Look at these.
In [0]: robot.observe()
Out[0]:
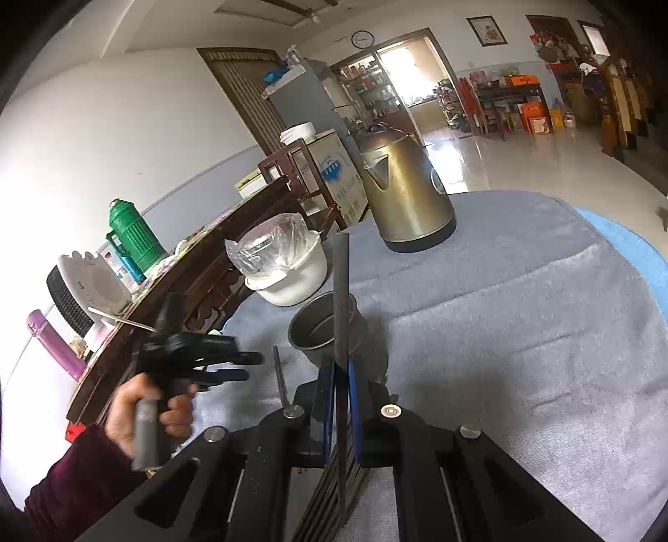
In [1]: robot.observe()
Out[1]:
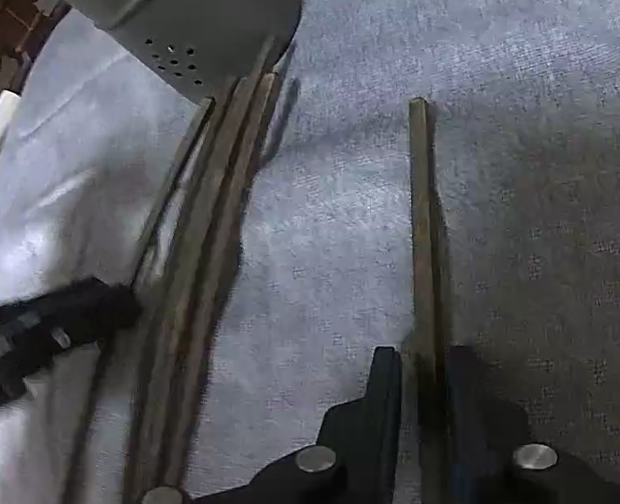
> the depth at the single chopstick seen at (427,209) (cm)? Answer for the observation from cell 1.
about 14.5 cm
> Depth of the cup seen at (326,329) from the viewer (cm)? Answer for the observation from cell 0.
about 29.0 cm
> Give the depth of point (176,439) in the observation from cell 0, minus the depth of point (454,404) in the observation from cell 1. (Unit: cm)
9.7 cm
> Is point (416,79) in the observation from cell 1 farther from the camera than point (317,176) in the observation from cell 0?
no
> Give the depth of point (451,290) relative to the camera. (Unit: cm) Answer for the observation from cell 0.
about 34.0 cm
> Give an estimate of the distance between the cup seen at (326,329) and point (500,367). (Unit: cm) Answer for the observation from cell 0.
about 19.9 cm
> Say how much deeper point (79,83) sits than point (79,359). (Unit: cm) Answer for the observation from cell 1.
about 14.9 cm
